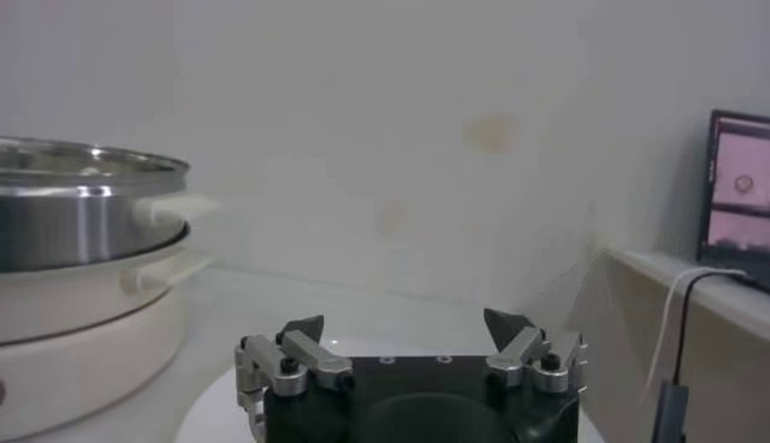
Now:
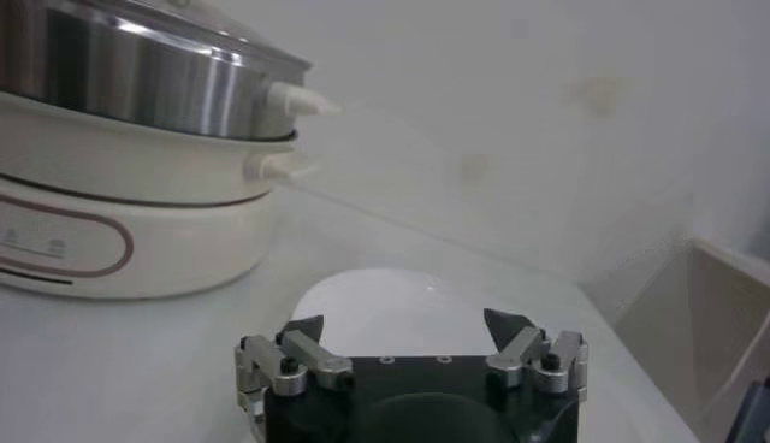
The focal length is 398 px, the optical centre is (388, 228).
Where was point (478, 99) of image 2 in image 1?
[381, 156]
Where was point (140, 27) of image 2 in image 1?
out of view
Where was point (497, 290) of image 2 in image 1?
[426, 336]
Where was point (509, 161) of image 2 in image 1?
[423, 207]
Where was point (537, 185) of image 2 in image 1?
[453, 225]
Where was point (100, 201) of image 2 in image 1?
out of view
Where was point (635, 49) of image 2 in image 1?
[511, 89]
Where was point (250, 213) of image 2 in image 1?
[143, 321]
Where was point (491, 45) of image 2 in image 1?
[383, 106]
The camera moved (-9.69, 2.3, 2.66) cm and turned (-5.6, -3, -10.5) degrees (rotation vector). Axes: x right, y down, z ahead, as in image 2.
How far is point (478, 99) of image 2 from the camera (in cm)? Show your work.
Same point in image 1: (381, 156)
Lens distortion: small
Corrected for the turn = (381, 156) rotated by (5.6, 3, 10.5) degrees = (419, 117)
Disparity in x = 419 - 478 = -59 px
Pixels from centre = 419 - 388 = 31 px
Depth = (focal length * move right - pixels from centre * move ahead) / disparity = (398 * (-9.69) - 31 * 2.66) / (-59) = (-3856.62 - 82.46) / (-59) = -3939.08 / (-59) = 66.8 cm
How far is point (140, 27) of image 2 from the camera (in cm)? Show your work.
Same point in image 1: out of view, so can't triangulate
Estimated depth ~ 24.3 cm
